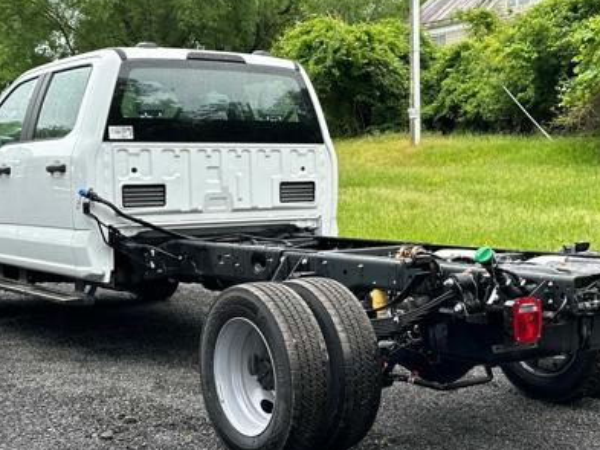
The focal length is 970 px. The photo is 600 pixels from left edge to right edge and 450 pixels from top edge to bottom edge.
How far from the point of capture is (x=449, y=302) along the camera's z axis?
4.24 m

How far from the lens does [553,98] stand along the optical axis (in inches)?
1173

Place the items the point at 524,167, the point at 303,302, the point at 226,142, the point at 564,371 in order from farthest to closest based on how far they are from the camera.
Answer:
the point at 524,167, the point at 226,142, the point at 564,371, the point at 303,302

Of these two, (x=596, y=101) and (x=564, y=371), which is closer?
(x=564, y=371)

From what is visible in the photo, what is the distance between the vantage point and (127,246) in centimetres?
606

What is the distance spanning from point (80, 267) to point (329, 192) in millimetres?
1945

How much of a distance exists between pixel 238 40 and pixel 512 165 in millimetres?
28820

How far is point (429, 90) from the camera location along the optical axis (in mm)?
36115

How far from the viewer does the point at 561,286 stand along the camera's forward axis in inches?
156

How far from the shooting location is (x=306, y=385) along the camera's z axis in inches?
162

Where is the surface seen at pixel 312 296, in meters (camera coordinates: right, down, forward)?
(0.06, 0.32, 4.35)

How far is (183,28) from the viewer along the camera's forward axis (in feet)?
156

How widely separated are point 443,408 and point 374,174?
19.3m

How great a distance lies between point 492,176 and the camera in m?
21.4

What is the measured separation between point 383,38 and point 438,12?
21873 mm

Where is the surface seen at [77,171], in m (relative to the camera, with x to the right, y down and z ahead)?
(-1.42, -0.34, 6.17)

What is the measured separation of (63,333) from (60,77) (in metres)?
2.07

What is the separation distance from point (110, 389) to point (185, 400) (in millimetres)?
554

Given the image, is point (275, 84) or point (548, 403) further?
point (275, 84)

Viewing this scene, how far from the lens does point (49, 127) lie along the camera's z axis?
675cm

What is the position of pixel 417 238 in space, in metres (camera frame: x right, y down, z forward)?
(1.52, 0.18, 12.43)

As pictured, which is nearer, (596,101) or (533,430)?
(533,430)

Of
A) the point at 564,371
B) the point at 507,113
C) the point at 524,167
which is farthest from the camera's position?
the point at 507,113
